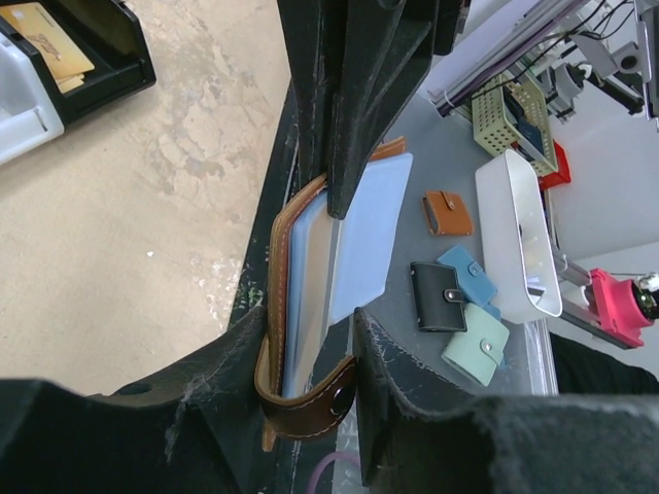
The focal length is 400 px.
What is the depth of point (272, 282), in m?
0.128
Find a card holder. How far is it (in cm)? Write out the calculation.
Pixel: (438, 295)
Opposite edges: (434, 263), (442, 332)
Span in pixels = sqrt((442 - 434)^2 + (332 - 263)^2) = 69 px
True span: about 10.7 cm
Depth = focal length * true span / span in pixels = 400 * 10.7 / 69 = 62.0 cm
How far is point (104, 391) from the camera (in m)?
0.339
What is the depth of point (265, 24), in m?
0.640
